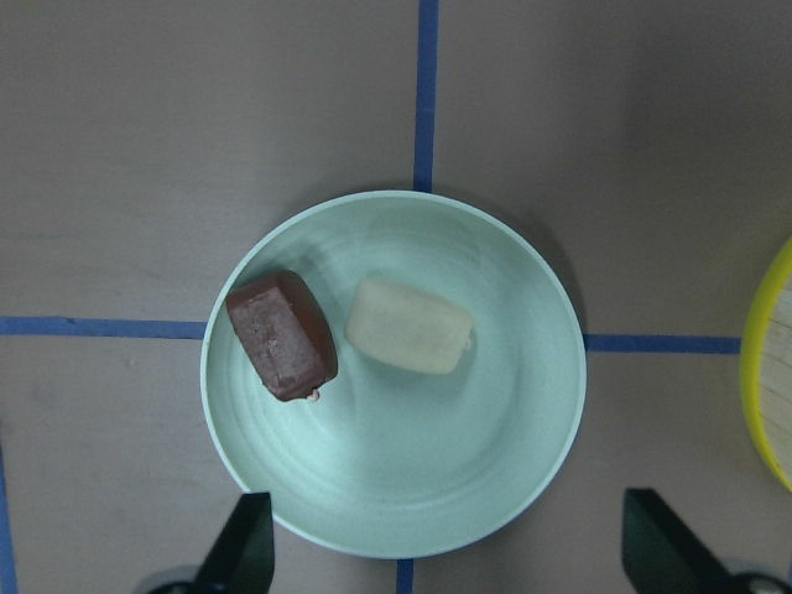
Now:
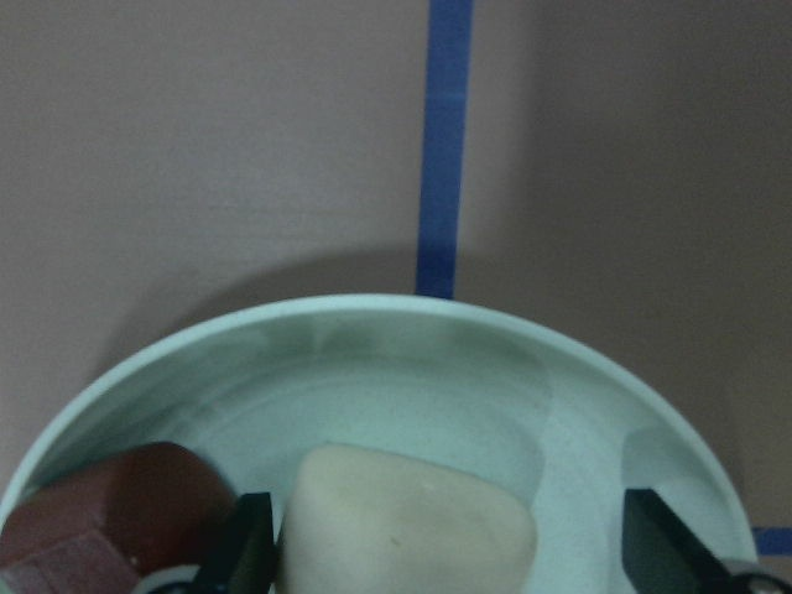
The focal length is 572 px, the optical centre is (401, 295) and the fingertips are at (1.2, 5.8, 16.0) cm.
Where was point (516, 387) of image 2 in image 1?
[462, 249]
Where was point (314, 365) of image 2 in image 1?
[364, 239]
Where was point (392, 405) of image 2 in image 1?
[402, 261]
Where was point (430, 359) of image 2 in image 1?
[421, 234]
